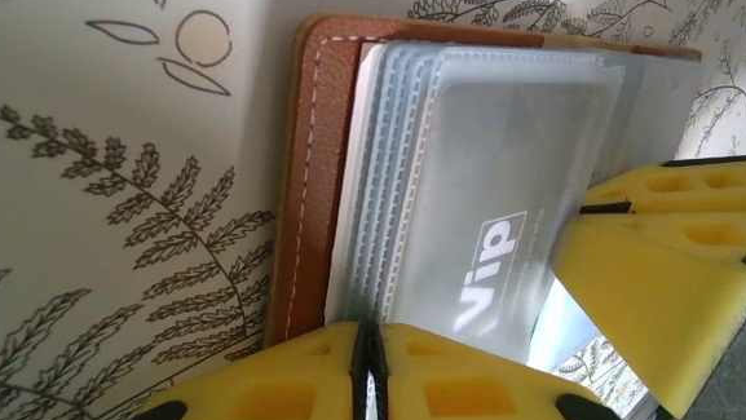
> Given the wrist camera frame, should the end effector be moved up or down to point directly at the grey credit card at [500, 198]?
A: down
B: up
B
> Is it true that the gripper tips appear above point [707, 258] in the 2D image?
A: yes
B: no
B
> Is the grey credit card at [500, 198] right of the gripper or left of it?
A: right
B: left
A
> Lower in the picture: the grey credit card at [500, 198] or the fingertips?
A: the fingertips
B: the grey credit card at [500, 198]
A
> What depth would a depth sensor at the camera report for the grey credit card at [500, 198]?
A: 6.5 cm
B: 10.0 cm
B
